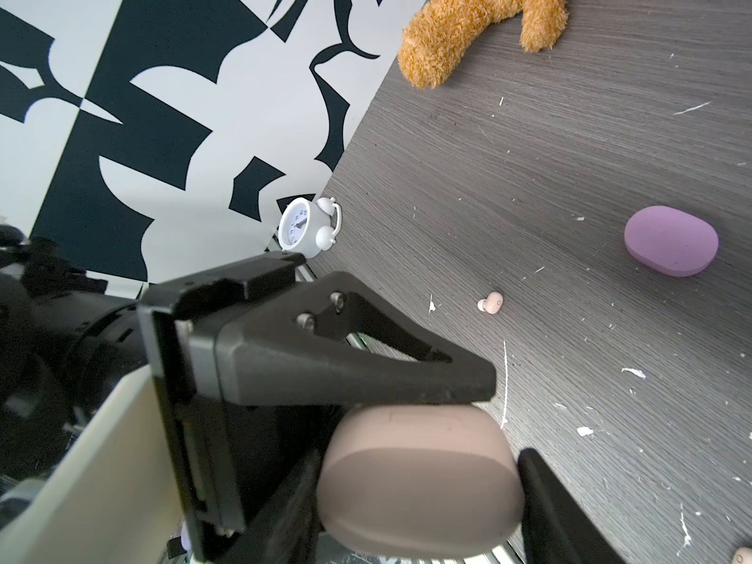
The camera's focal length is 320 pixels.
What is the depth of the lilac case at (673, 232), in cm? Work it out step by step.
Real size ~ 4.5 cm
Edges: (658, 270), (682, 211)
Apparent size = sqrt((682 - 658)**2 + (270 - 211)**2) = 64 px
Distance from the camera = focal length * real size / apparent size = 320 * 4.5 / 64 = 22.5 cm
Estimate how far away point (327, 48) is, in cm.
52.4
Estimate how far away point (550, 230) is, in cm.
31.6
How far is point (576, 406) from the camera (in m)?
0.271
